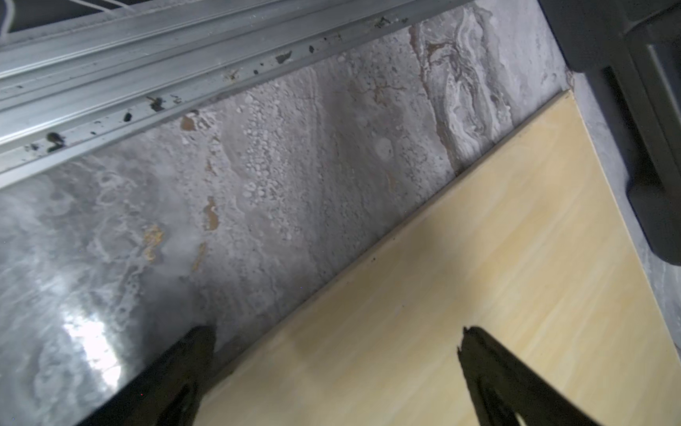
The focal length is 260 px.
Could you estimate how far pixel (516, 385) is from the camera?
About 7.1 cm.
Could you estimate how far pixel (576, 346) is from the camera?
About 17.4 cm.
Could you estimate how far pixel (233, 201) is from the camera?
About 10.5 cm.
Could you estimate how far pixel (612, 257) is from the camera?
About 19.2 cm.
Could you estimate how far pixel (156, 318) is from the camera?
About 9.5 cm.
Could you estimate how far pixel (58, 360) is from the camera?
About 8.5 cm.
